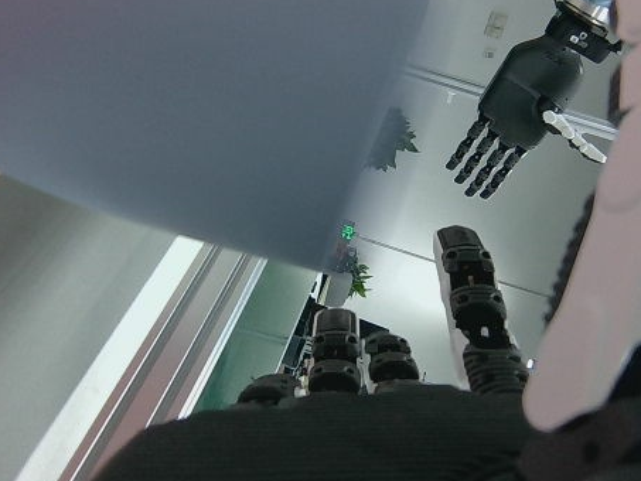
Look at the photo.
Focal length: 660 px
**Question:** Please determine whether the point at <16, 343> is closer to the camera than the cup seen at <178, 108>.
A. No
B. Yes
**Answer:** A

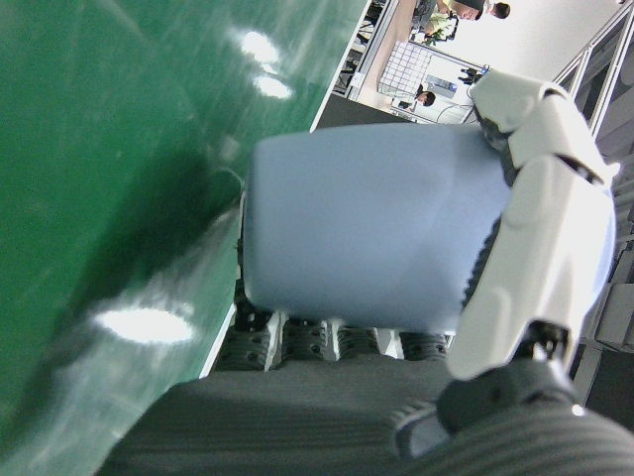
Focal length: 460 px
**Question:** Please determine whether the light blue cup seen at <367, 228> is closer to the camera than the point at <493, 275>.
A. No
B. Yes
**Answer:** A

